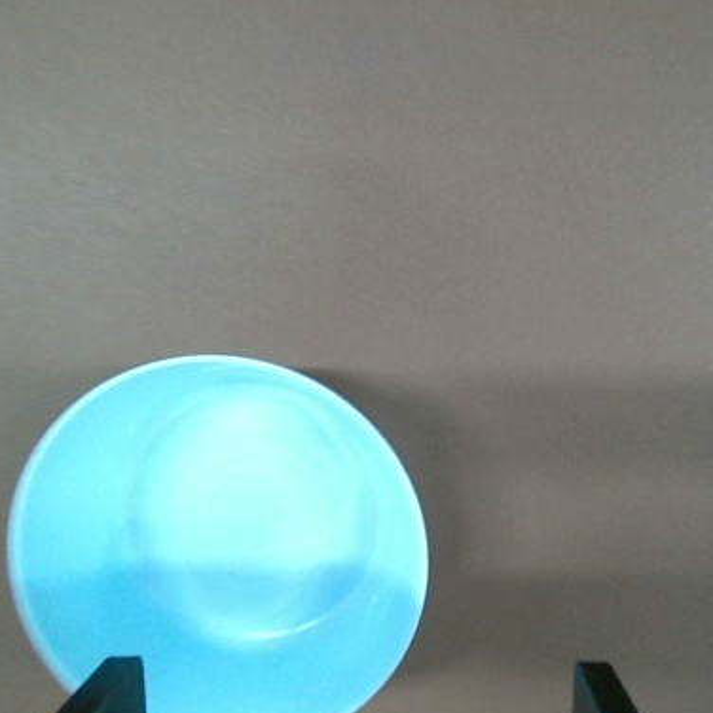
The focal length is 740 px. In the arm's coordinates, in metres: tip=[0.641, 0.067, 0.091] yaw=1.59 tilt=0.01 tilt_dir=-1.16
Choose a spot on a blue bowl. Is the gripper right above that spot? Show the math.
Blue bowl: pixel (217, 552)
Going straight down, the gripper lands at: (382, 564)
Error right in the image: about -0.058 m
Error up in the image: about 0.000 m
Image right, in the arm's axes = (cos(yaw), sin(yaw)) = (cos(1.59), sin(1.59)) = (-0.019, 1.000)
Image up, in the arm's axes = (-sin(yaw), cos(yaw)) = (-1.000, -0.019)
Move = error right * image right + error up * image up = -0.058 * (-0.019, 1.000) + 0.000 * (-1.000, -0.019) = (0.001, -0.058) m
New position = tip + move = (0.641, 0.067) + (0.001, -0.058) = (0.642, 0.009) m
Length of the move = sqrt(0.001^2 + (-0.058)^2) = 0.058 m
Lined up (within 0.02 m)? 0.058 >= 0.02, so no
